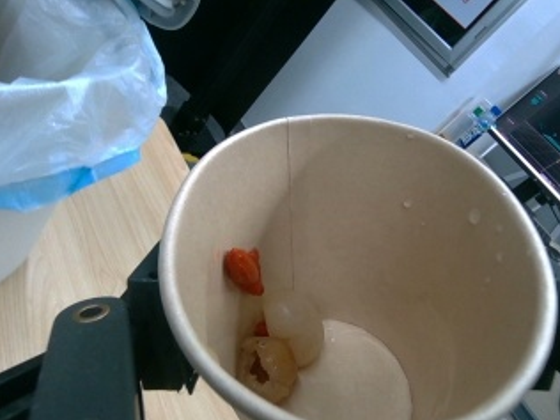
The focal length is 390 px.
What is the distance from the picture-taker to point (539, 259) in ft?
0.228

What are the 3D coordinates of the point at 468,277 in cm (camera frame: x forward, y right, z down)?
(8.9, 4.5, 1.6)

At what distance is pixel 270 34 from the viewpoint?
1.493 metres

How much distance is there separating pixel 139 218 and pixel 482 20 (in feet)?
4.216

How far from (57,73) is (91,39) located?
0.041m

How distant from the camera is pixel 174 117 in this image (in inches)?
66.88

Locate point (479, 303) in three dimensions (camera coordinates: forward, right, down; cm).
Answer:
(8.4, 4.5, 2.1)

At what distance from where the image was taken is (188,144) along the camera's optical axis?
67.00 inches

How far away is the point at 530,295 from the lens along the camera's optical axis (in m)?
0.068

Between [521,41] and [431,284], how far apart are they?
140.0 centimetres

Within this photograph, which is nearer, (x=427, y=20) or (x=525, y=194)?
(x=427, y=20)

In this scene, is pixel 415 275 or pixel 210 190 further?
pixel 415 275

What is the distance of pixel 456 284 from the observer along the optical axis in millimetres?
93

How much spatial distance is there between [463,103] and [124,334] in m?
1.448

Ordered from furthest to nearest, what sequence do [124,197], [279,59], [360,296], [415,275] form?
[279,59], [124,197], [360,296], [415,275]

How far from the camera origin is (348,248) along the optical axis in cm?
13.0

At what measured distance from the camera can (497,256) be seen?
3.18 inches
